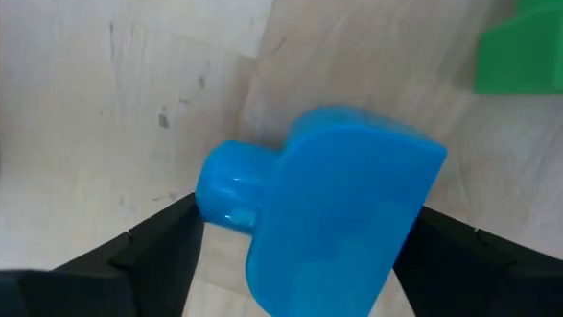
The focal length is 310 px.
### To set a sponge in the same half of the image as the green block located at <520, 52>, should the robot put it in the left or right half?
right

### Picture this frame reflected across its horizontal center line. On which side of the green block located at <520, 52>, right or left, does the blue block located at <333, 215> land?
left

